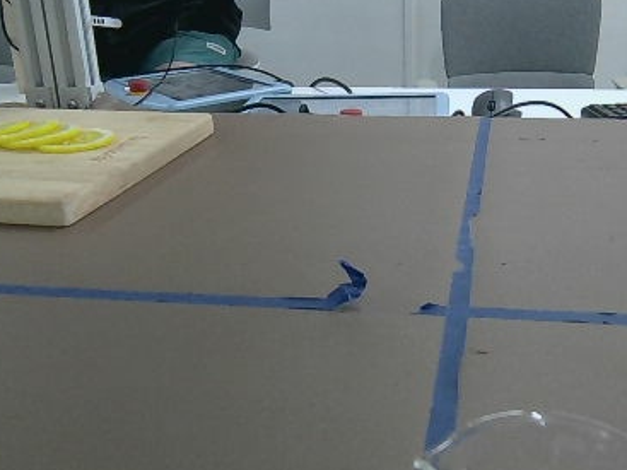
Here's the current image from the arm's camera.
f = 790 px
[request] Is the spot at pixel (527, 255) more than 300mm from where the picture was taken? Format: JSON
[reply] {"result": true}
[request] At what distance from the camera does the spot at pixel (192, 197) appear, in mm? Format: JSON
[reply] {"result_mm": 537}
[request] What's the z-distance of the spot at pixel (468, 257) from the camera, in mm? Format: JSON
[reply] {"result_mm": 419}
